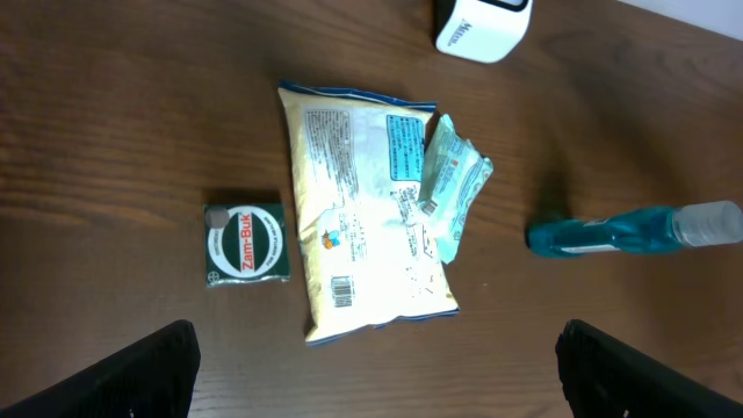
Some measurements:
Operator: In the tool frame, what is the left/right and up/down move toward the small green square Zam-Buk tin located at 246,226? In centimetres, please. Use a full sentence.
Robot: To center the small green square Zam-Buk tin located at 246,226 on the tool axis, the gripper moves 10.0 centimetres to the left and 6.9 centimetres down.
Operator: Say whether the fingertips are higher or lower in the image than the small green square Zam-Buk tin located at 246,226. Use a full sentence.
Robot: The fingertips are lower in the image.
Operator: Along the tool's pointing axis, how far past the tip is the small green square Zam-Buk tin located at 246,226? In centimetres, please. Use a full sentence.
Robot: Measured along the approach axis, the fingertips are short of the small green square Zam-Buk tin located at 246,226 by 18.7 centimetres.
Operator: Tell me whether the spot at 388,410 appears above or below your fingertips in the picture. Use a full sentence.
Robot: The spot at 388,410 appears below the fingertips in the picture.
